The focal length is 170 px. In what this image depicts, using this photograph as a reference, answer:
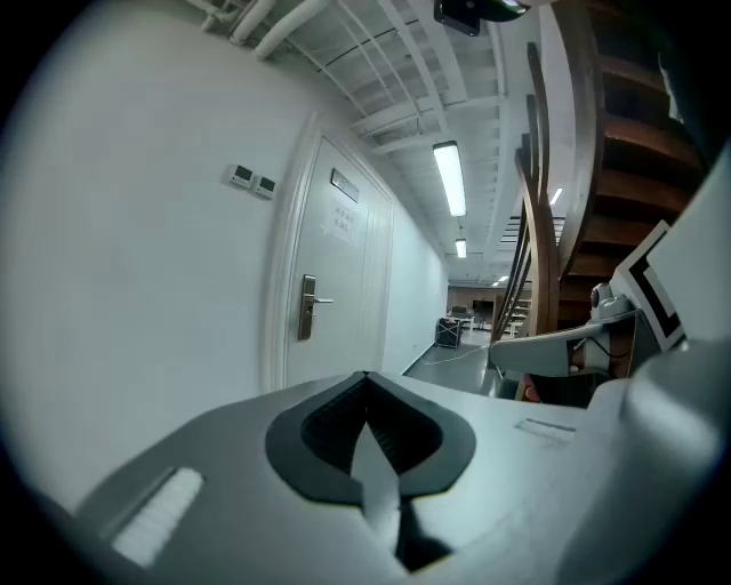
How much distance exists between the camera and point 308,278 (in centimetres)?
84.7

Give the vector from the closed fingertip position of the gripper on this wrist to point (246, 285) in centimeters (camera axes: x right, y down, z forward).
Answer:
(-46.7, -7.1, 48.0)

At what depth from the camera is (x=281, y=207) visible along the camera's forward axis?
68.3cm

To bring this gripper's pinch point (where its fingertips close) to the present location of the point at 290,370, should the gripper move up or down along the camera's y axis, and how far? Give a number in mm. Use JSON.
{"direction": "down", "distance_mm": 350}

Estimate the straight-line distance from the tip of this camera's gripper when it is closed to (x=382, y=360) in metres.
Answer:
1.551

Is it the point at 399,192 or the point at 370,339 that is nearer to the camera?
the point at 370,339

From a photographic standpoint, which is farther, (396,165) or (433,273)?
(433,273)

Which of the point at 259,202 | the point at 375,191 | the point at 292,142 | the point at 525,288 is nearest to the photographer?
the point at 259,202

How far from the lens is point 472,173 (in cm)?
155.8

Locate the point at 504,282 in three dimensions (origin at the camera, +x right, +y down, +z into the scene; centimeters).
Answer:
(384.0, -18.9, 401.0)

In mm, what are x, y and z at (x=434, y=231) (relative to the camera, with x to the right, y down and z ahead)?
(1387, -1166, 3212)

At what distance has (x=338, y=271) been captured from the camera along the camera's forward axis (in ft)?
3.388

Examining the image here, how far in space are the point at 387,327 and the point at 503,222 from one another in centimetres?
241.4

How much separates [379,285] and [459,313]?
3.616 metres

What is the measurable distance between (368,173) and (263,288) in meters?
1.173

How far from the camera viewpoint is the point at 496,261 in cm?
358.6

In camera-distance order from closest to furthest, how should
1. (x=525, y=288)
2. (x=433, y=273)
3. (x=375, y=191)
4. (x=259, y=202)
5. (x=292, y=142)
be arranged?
(x=259, y=202) < (x=292, y=142) < (x=375, y=191) < (x=525, y=288) < (x=433, y=273)

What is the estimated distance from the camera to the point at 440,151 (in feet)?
3.497

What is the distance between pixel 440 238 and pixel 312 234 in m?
3.368

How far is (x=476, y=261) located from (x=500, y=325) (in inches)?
88.73

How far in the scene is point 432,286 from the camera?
3.137 meters

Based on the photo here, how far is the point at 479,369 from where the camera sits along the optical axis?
7.961ft

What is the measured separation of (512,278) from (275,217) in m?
2.383

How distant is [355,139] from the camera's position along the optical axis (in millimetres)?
1089

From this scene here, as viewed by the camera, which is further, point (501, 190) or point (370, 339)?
point (501, 190)

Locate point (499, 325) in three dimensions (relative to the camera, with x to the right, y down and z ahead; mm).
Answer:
(2033, 537, 2196)

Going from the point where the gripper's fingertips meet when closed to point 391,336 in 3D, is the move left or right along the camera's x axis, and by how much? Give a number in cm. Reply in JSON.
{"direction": "right", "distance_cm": 25.6}
